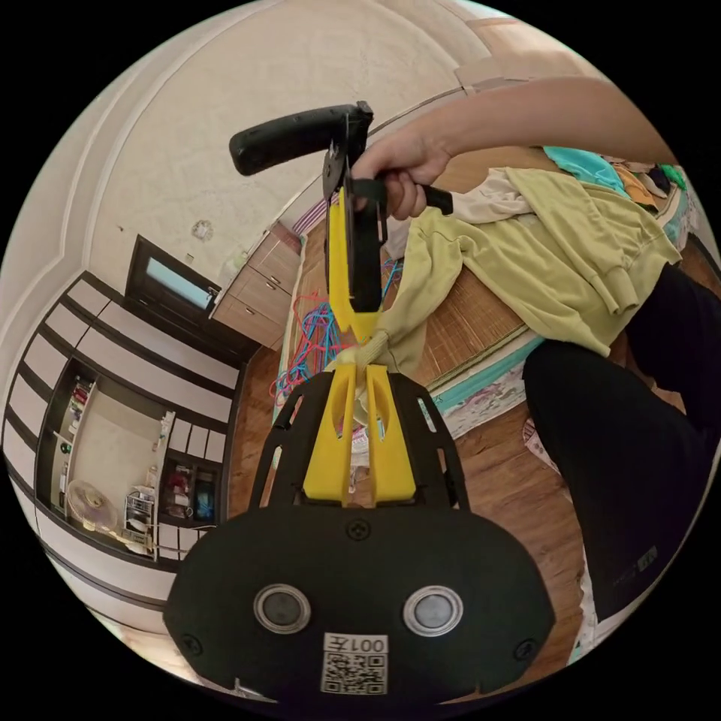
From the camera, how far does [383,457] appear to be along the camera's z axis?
72 mm

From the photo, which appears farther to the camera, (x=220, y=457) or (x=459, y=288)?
(x=220, y=457)

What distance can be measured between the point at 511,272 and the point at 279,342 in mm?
2209

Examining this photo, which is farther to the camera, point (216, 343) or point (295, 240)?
point (216, 343)

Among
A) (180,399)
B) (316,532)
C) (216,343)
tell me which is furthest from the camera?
(216,343)

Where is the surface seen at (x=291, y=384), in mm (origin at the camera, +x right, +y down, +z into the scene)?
(-212, 51, 586)

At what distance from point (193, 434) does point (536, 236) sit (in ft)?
9.860

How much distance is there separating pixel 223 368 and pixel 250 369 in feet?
1.279

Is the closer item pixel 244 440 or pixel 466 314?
pixel 466 314

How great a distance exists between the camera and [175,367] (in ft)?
6.575

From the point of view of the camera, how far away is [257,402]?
2113mm

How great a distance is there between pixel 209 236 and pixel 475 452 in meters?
2.798

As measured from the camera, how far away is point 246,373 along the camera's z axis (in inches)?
109.98

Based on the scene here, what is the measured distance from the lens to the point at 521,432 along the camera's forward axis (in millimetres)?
683

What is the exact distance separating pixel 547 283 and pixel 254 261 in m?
1.935

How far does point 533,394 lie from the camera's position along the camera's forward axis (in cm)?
30.3

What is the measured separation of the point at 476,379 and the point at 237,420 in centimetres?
278.0

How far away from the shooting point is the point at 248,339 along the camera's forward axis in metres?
2.633

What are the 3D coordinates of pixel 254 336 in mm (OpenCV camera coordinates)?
(-1191, -318, 2093)

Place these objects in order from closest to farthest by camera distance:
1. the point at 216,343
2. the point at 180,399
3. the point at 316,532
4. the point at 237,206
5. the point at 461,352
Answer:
the point at 316,532 < the point at 461,352 < the point at 237,206 < the point at 180,399 < the point at 216,343

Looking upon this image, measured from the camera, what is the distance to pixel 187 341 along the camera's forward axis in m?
2.259

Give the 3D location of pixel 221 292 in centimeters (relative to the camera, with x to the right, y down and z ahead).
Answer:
(-147.0, -75.5, 180.2)

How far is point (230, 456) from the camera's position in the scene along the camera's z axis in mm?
2099
